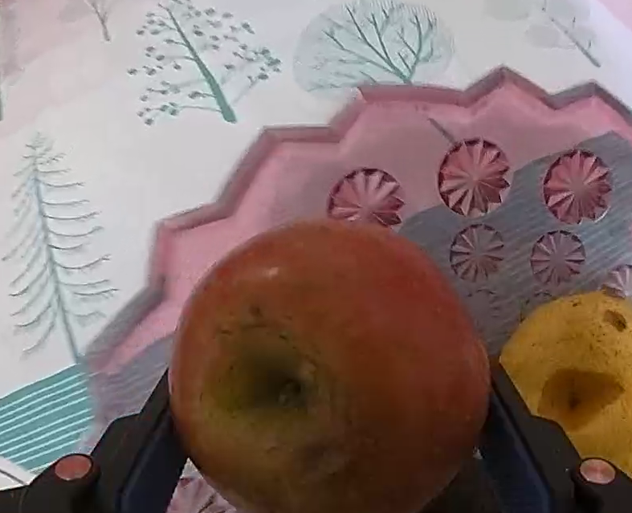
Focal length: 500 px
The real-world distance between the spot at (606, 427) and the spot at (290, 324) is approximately 11 centimeters.
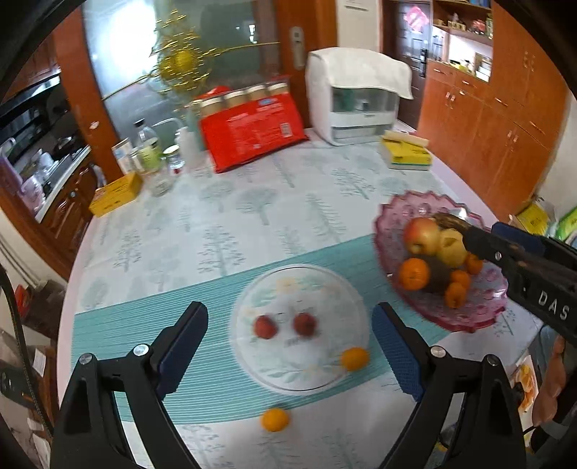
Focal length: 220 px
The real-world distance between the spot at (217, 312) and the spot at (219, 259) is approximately 10 centimeters.
